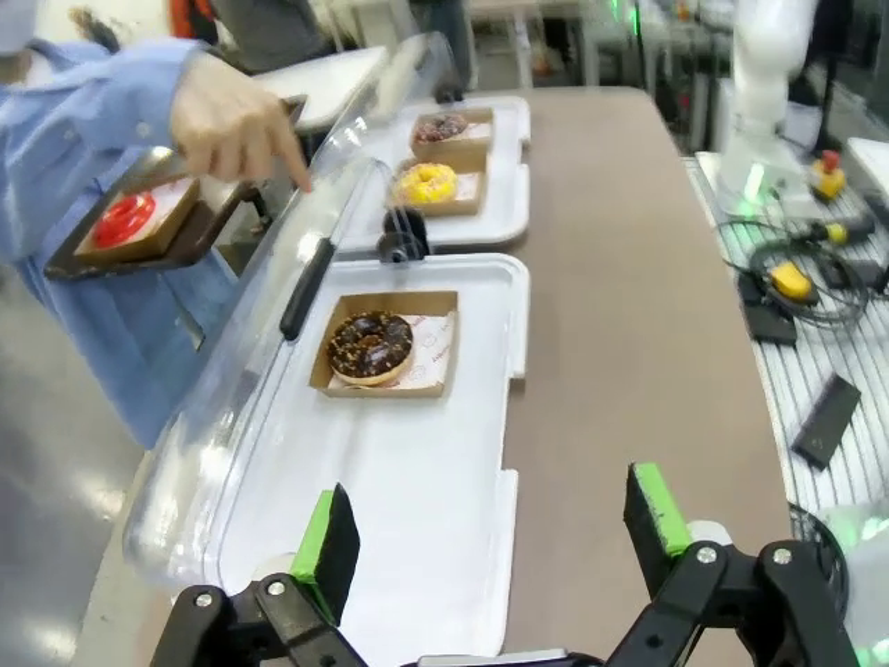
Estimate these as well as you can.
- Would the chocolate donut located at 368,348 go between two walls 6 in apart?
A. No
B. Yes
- B
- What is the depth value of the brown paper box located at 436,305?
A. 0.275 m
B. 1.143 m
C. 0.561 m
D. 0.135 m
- C
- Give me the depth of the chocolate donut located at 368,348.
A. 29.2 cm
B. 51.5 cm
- B
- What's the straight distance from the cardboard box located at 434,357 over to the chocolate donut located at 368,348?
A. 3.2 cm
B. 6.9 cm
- B
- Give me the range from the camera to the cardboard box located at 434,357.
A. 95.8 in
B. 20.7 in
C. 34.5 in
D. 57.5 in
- B
